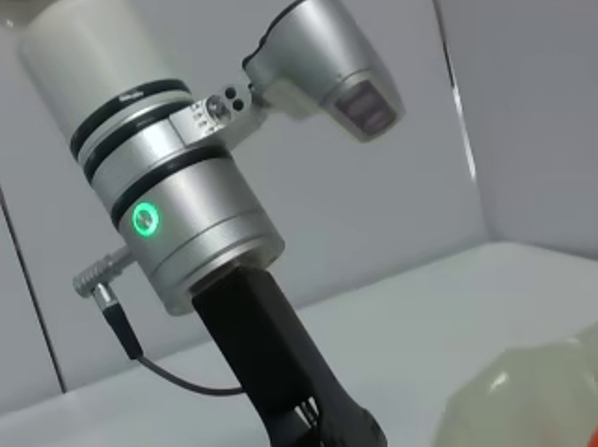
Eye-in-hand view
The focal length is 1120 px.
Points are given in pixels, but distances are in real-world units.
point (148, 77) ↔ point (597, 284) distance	19.5 in
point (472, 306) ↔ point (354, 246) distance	6.0 in
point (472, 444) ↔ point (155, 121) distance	9.1 in
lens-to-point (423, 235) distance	39.4 in
